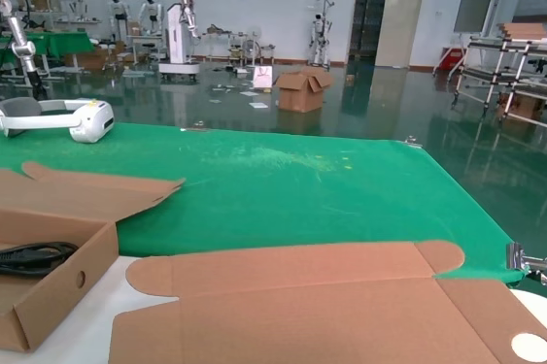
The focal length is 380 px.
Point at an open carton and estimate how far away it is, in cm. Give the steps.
Position in the image: (301, 89)
Edges: (278, 89), (326, 89)
Apparent span = 326 - 278 = 48 px
Actual span ≈ 49.3 cm
Depth = focal length * actual span / apparent span = 380 * 49.3 / 48 = 390.3 cm
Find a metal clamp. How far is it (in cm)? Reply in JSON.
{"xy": [532, 260], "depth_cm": 50.2}
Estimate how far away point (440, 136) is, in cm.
345.4
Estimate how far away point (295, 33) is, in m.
5.80
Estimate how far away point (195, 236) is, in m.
0.53
